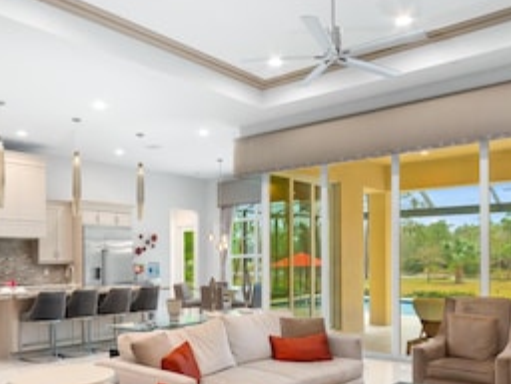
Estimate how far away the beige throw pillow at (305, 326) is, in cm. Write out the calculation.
Endpoints: (279, 326), (326, 326)
True span ≈ 37.4 cm
Span in the image = 326 − 279 = 47 px
Focal length ≈ 560 px
Depth = focal length × true span / span in the image = 560 × 37.4 / 47 = 445.6 cm
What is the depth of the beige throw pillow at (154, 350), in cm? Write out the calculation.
Endpoints: (129, 344), (174, 344)
True span ≈ 28.3 cm
Span in the image = 174 − 129 = 45 px
Depth = focal length × true span / span in the image = 560 × 28.3 / 45 = 352.2 cm
